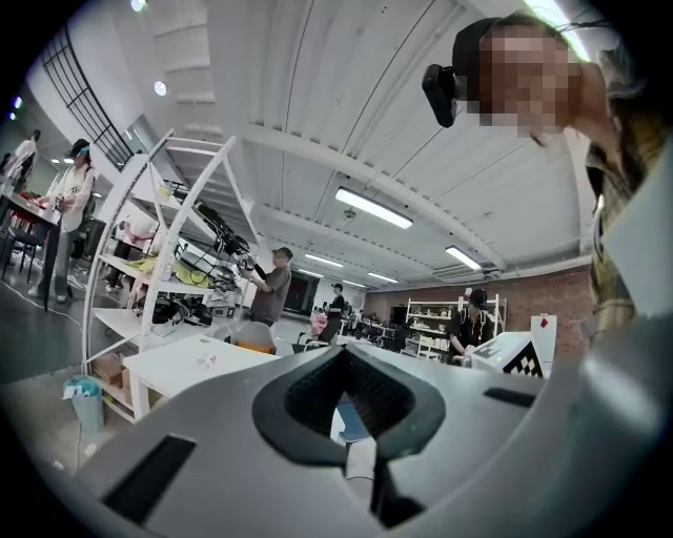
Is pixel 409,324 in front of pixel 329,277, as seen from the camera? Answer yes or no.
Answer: yes
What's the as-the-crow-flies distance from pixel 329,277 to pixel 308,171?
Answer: 13.8 feet
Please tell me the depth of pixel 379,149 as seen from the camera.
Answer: 5.1 feet
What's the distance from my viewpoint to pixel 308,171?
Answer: 6.9 feet
